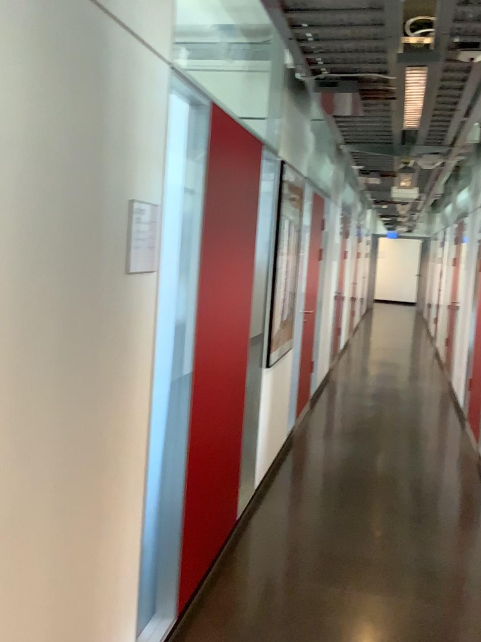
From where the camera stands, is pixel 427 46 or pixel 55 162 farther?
pixel 427 46

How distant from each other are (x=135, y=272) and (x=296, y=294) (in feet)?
9.64

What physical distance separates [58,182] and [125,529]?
1117mm

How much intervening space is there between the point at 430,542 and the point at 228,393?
1502mm

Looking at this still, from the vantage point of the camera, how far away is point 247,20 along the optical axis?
4090 mm

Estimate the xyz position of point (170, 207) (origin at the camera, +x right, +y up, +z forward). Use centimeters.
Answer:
(-25, 40, 241)

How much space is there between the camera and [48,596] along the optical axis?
168 cm

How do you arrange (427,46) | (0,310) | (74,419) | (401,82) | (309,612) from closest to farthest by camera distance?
(0,310) → (74,419) → (427,46) → (401,82) → (309,612)

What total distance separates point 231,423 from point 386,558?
1.09 meters

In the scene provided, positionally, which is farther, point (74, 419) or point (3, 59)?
point (74, 419)

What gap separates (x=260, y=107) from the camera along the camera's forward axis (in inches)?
155

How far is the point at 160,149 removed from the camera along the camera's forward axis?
2.17 m

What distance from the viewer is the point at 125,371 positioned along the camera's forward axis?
201 cm

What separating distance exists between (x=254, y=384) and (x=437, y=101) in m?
1.77

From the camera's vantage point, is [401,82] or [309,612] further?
[309,612]

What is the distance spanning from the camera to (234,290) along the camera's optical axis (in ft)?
10.9

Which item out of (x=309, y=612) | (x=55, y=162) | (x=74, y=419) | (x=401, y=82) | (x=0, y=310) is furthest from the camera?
(x=309, y=612)

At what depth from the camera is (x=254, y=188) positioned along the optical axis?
3.44 m

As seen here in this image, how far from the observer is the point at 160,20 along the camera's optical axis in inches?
78.5

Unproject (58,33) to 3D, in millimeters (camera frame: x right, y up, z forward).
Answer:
(-391, 615, 1439)

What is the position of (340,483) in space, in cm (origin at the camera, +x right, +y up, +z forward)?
(67, -109, 465)

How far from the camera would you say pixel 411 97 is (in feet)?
10.2

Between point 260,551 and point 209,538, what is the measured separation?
509 millimetres
